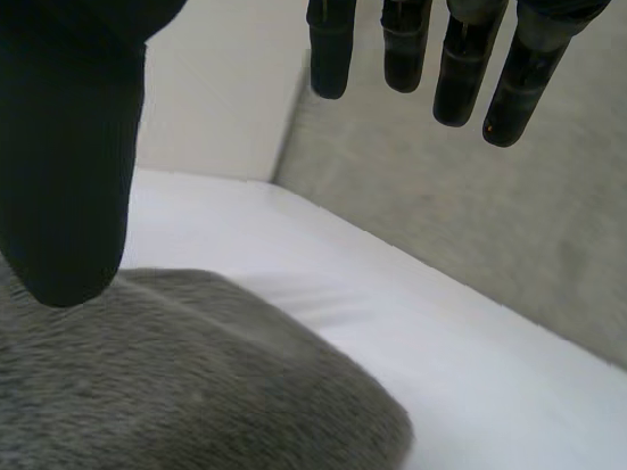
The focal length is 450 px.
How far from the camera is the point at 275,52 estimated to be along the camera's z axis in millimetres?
859

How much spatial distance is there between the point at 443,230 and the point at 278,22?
1.599ft

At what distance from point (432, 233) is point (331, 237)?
0.555 feet

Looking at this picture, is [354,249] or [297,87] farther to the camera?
[297,87]

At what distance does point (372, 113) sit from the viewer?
2.714 ft

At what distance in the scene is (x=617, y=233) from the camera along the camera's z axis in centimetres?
56.9

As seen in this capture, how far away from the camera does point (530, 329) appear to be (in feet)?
1.97

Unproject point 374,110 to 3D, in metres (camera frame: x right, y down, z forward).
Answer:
(0.112, -0.226, 0.823)

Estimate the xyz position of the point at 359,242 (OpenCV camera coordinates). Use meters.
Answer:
(0.075, 0.013, 0.741)

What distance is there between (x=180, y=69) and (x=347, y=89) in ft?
1.01

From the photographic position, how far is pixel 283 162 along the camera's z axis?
0.98 metres

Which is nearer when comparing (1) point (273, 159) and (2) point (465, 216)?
(2) point (465, 216)

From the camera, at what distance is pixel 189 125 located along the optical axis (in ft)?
2.60

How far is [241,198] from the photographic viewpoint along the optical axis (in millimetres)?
773

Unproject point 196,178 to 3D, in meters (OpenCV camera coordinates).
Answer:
(-0.211, -0.102, 0.811)

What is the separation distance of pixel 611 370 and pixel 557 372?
0.12 m

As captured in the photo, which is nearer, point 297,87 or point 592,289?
point 592,289

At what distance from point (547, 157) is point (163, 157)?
0.61 metres

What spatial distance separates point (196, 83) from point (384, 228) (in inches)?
16.18

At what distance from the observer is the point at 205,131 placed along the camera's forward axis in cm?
81.8

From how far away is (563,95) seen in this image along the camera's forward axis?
613 mm
